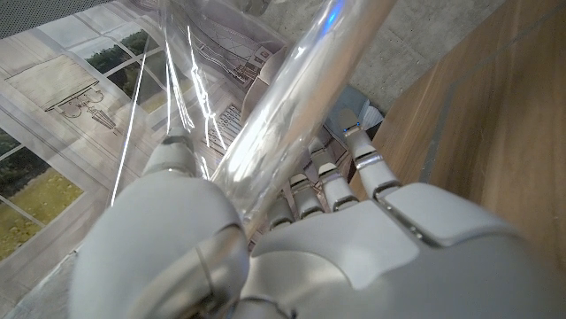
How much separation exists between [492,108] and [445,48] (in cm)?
40.4

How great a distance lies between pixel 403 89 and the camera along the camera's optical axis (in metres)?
0.66

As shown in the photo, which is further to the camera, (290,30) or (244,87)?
(290,30)

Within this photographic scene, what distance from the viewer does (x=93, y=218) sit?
0.38 metres

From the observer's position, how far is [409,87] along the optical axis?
2.103ft

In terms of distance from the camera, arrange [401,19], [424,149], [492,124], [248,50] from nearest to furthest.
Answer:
[492,124] < [424,149] < [401,19] < [248,50]

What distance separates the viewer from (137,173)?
0.43 meters

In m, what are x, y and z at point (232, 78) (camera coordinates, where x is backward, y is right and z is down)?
(-0.612, -0.145, -0.247)

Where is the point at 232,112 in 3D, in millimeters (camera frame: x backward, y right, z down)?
(-563, -133, -136)

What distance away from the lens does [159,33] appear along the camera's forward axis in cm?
56.5

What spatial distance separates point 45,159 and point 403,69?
2.990 ft

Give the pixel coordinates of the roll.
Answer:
(292, 105)

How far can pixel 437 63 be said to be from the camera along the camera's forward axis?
1.823 ft

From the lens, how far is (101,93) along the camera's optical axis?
0.45 meters

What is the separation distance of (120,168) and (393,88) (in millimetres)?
808

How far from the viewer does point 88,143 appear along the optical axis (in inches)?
16.05

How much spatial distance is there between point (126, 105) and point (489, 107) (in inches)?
26.32

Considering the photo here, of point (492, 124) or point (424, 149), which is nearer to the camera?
point (492, 124)
